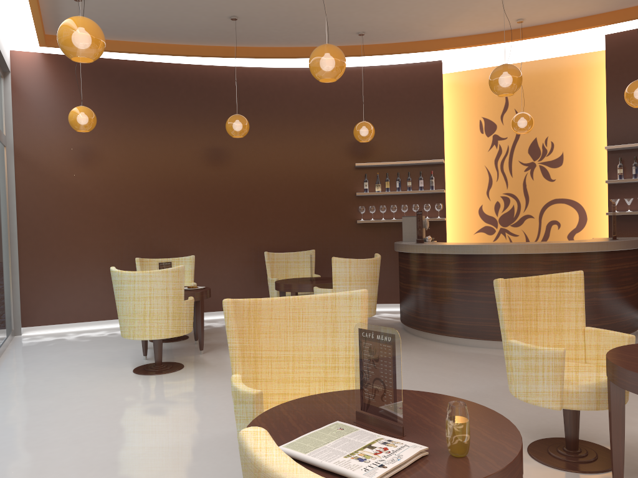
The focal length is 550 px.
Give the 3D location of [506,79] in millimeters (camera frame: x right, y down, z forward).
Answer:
(1682, -1436, 4964)

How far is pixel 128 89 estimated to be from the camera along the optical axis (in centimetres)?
789

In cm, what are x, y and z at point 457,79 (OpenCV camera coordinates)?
(226, -260, 903)

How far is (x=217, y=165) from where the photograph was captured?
8.31 metres

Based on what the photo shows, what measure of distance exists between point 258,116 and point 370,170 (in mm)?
1910

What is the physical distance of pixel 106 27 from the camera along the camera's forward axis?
7147 millimetres

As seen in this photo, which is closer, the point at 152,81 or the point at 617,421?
the point at 617,421

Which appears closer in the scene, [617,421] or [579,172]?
[617,421]

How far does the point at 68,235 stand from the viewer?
7.62 meters

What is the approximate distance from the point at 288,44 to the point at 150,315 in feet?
15.6

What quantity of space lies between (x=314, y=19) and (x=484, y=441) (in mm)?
6459

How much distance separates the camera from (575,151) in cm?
831

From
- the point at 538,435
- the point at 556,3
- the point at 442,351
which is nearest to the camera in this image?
the point at 538,435

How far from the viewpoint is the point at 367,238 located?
8615mm

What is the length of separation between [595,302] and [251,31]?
17.7 ft

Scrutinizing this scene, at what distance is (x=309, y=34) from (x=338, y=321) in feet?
19.2

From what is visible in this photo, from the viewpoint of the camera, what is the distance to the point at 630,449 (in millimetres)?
3180

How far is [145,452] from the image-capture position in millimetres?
3352

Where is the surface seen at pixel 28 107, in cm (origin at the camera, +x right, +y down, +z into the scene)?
(-389, -177, 742)

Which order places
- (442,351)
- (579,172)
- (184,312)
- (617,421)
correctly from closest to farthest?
(617,421) → (184,312) → (442,351) → (579,172)

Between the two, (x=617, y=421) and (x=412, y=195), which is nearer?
(x=617, y=421)

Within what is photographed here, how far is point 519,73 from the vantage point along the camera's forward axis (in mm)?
4987

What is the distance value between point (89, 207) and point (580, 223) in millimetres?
7165
